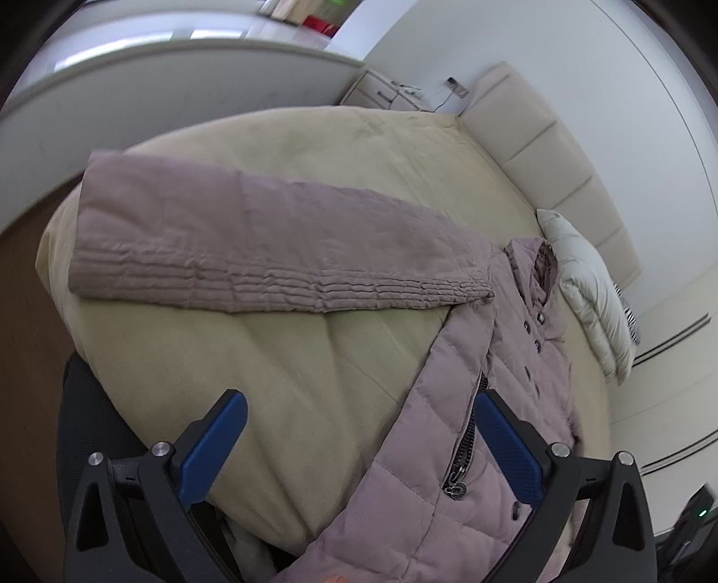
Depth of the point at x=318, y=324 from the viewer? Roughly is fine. Maybe 21 cm.
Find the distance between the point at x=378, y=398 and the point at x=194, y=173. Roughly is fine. Around 25 cm.
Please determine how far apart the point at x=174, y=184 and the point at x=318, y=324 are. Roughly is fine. Approximately 17 cm.
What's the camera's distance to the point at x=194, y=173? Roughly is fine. Approximately 18 cm.
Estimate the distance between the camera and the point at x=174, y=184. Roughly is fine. Looks like 17 cm.
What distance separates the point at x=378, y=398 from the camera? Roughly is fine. Close to 21 cm.
